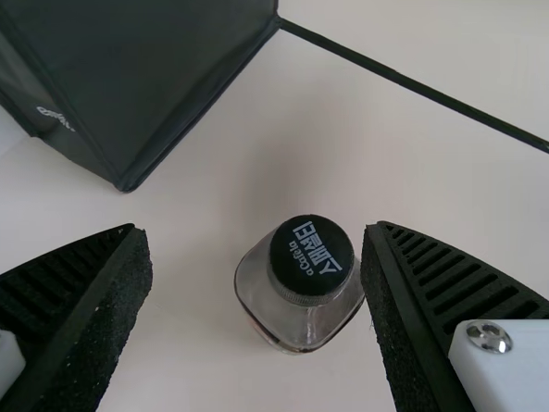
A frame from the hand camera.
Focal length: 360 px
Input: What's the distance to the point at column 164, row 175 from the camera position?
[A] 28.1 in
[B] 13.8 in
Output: B
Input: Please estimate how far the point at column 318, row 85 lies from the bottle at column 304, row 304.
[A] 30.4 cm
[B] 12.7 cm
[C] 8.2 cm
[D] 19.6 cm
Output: A
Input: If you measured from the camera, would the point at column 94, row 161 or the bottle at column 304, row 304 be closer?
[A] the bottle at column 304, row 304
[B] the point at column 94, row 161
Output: A
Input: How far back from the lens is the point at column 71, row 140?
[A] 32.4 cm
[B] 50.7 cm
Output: A
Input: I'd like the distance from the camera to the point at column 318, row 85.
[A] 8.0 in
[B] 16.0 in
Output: B
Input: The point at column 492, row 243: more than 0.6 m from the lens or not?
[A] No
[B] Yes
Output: A
